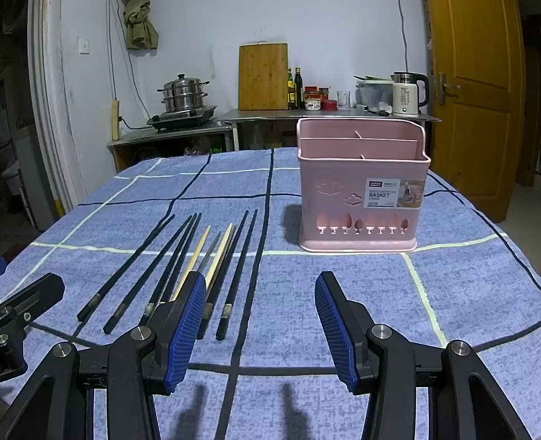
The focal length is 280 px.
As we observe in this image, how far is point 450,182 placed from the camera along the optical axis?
4.787ft

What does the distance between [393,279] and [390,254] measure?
4.3 centimetres

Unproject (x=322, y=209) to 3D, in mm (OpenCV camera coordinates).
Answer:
(57, -11, 298)

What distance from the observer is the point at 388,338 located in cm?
7.3

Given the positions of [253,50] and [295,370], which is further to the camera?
[253,50]

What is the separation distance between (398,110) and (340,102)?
41.8 centimetres

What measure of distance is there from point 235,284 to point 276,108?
1526mm

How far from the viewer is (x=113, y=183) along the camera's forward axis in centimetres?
59.0

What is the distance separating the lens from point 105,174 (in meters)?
1.354

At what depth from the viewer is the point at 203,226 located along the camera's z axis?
15.25 inches

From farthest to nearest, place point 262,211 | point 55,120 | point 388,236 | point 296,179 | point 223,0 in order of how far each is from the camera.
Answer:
point 223,0 → point 55,120 → point 296,179 → point 262,211 → point 388,236

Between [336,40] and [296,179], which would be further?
[336,40]

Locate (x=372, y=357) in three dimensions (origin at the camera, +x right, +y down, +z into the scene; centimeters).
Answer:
(3.0, 4.0, 7.0)

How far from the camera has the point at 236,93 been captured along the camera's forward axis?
165.9 cm

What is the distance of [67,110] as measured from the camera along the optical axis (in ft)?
3.292

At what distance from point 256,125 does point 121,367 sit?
5.385 ft

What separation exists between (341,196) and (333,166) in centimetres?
3.5

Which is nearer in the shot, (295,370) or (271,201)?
(295,370)

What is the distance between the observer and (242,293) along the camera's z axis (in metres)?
0.262

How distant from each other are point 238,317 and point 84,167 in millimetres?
1372

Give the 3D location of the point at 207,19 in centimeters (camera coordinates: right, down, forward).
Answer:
(-39.5, -130.3, 143.2)

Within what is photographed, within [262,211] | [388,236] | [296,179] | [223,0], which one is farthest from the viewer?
[223,0]

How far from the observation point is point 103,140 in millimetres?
1293
